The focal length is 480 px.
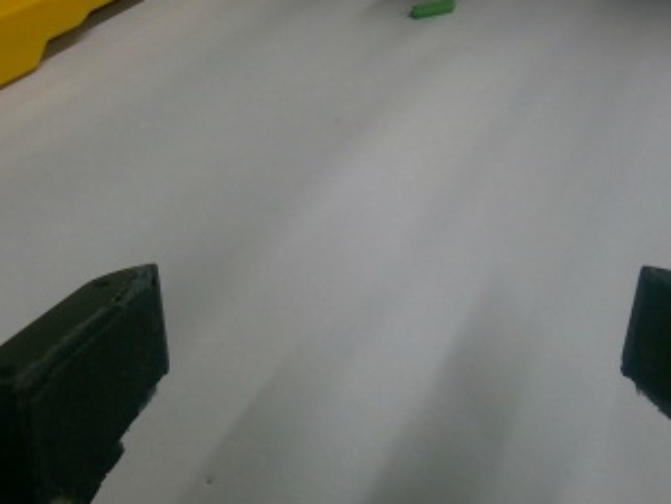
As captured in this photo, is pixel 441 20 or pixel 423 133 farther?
pixel 441 20

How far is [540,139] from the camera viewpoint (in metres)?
0.201

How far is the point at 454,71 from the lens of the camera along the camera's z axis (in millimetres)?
222

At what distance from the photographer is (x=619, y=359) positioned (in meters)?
0.146

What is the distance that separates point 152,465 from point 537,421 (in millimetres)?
104

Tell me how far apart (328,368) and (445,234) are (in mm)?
65

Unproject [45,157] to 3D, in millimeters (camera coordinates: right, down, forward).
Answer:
(-102, -33, 171)

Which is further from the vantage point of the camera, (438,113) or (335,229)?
(438,113)

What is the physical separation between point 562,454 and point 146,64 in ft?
0.690

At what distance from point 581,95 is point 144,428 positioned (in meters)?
0.226

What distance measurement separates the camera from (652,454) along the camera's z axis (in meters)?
0.131

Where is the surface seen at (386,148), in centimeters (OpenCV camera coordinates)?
(2.0, -4.1, 18.9)

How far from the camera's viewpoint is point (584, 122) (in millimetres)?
210

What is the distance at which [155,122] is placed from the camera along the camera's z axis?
0.186 meters

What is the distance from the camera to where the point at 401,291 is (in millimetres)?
154

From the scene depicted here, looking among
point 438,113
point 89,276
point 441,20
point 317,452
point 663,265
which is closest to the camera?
point 317,452

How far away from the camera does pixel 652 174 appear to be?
19.5cm
